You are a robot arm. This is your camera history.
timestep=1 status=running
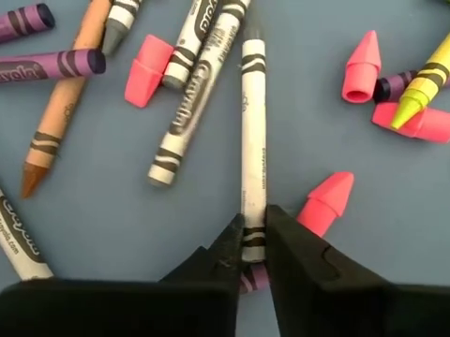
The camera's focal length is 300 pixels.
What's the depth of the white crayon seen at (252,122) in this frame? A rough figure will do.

Estimated at 10 cm.

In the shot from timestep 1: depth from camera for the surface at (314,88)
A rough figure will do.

Around 11 cm.

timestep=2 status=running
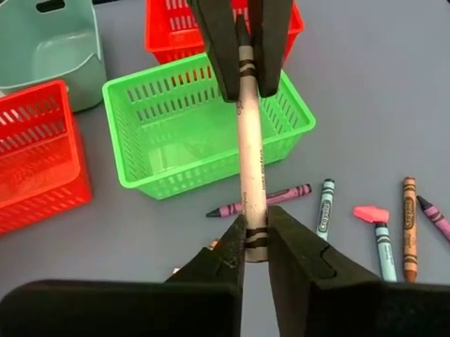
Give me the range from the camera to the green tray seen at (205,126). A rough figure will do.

Looks like 30 cm.

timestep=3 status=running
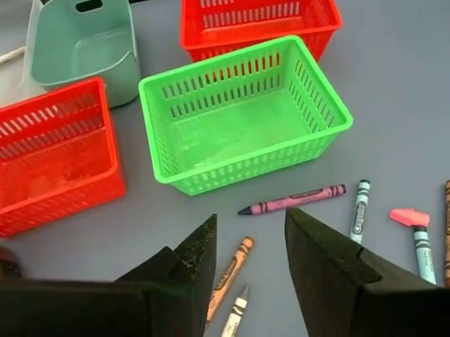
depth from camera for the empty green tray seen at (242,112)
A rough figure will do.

Maybe 31 cm.

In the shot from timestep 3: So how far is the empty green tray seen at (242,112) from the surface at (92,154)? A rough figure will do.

Looks like 16 cm.

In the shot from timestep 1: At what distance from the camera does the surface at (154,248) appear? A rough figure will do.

I'd estimate 11 cm.

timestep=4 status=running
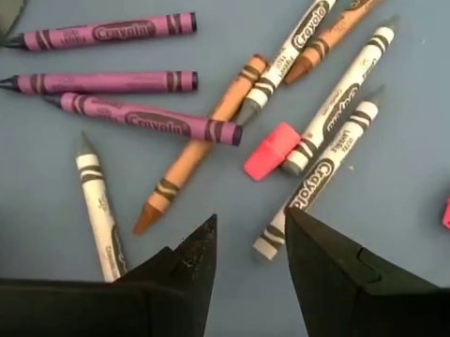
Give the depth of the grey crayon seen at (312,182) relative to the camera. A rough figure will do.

The grey crayon seen at (312,182) sits about 12 cm away.

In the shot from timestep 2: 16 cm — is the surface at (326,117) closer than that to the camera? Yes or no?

no

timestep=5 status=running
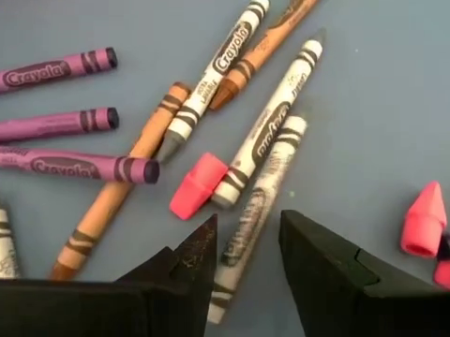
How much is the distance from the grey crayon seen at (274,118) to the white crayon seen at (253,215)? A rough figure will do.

I'd say 4 cm.

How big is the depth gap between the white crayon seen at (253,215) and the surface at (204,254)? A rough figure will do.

That's about 3 cm.

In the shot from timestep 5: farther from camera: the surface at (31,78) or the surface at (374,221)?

The surface at (31,78), it's more distant.

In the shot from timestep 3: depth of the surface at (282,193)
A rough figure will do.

Roughly 26 cm from the viewpoint.

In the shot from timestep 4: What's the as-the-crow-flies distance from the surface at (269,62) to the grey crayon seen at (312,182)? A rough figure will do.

About 6 cm, straight-line.

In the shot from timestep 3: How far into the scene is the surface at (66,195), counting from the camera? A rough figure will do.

23 cm.

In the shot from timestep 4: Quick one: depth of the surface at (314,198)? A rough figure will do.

I'd estimate 12 cm.

